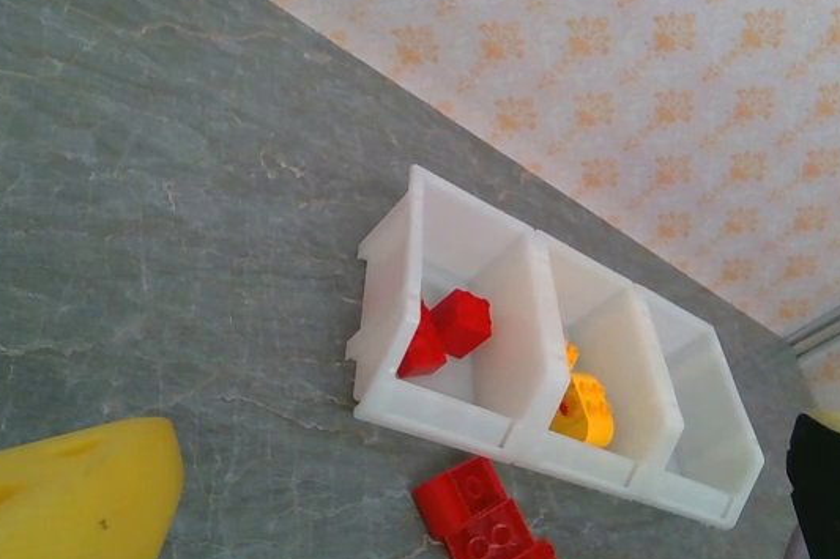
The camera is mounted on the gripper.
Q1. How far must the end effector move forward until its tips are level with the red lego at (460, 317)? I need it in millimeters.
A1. 304

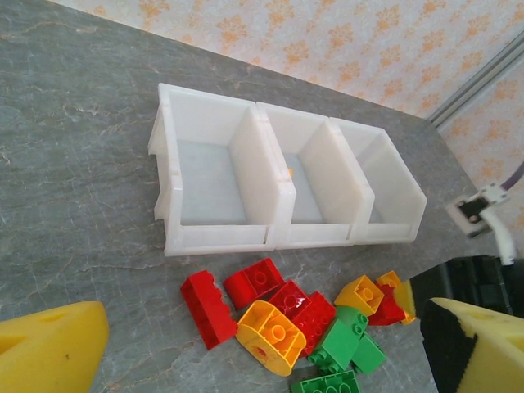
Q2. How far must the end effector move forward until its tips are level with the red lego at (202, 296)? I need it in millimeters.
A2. 148

